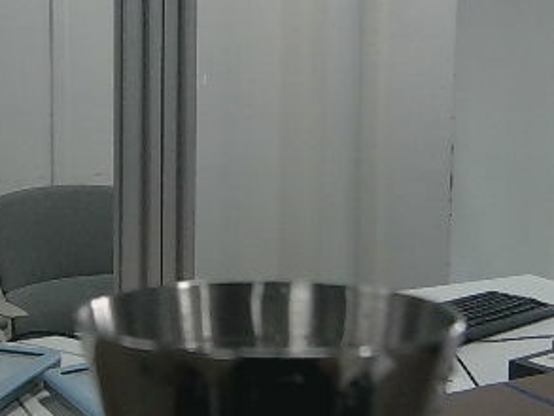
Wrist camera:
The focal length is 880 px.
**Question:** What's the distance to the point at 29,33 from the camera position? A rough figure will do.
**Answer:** 2.5 metres

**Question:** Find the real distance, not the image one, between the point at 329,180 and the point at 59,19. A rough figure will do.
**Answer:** 1.0 metres

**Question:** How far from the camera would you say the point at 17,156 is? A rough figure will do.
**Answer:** 2.6 metres

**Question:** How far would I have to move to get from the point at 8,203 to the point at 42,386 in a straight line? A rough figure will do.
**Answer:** 1.1 metres

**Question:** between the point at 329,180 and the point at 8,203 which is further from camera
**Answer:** The point at 329,180

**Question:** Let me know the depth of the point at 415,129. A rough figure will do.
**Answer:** 2.7 metres

